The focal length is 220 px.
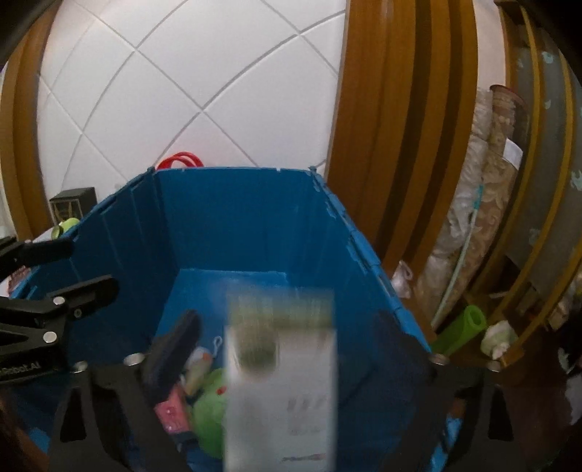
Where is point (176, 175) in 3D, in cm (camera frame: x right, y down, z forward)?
(-25.9, -16.6, 45.6)

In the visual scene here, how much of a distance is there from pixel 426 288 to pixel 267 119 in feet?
3.138

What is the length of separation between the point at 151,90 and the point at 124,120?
6.06 inches

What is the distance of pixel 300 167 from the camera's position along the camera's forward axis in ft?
2.407

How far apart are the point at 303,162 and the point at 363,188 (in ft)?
0.724

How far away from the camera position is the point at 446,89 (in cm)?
44.1

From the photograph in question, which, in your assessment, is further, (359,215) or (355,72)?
(359,215)

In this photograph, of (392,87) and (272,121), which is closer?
(392,87)

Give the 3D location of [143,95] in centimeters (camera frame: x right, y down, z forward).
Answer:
(-50.3, -52.9, 51.9)

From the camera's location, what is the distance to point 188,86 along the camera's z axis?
21.12 inches

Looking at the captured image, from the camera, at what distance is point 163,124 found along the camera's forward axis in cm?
59.8

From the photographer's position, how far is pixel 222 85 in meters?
0.553

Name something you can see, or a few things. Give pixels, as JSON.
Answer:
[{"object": "white-and-green box", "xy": [280, 381]}]

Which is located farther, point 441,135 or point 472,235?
point 472,235

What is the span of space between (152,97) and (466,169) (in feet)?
3.776

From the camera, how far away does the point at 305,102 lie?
610 mm

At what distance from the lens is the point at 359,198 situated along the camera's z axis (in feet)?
2.234

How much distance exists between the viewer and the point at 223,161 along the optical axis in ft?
2.297
